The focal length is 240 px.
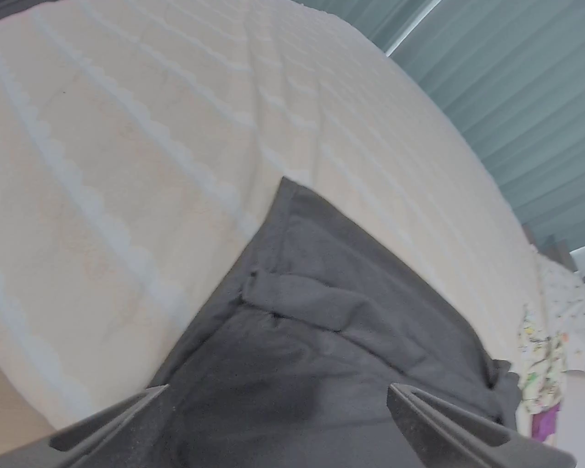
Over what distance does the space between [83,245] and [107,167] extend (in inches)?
2.41

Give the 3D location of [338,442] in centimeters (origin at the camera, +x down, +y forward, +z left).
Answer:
(13.4, 11.8, -3.3)

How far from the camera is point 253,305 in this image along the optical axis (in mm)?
141

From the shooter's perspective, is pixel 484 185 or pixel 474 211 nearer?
pixel 474 211

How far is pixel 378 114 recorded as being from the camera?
44.2 cm

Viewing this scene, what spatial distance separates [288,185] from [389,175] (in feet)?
0.64

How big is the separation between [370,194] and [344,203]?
0.06 metres

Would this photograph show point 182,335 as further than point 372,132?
No

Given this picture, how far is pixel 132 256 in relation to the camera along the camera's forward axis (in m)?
0.12

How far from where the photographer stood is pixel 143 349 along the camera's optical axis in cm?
10.3

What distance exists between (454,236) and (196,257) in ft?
1.39

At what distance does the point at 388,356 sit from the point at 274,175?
0.18m

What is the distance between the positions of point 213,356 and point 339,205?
184 millimetres

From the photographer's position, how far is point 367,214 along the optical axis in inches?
10.34

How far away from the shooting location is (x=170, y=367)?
10.5 centimetres

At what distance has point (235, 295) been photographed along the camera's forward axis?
14.3 cm

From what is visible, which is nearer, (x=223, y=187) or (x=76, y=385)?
(x=76, y=385)

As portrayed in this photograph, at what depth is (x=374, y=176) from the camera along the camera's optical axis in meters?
0.31

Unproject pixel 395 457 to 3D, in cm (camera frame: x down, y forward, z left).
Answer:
(17.5, 13.2, -8.8)

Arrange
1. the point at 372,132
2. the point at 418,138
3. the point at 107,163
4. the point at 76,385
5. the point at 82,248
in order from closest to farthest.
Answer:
the point at 76,385 < the point at 82,248 < the point at 107,163 < the point at 372,132 < the point at 418,138

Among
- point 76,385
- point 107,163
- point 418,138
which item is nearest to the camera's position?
point 76,385

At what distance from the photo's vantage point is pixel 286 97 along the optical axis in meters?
0.29

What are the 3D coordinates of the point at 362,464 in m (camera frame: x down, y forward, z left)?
(0.159, 0.117, -0.053)
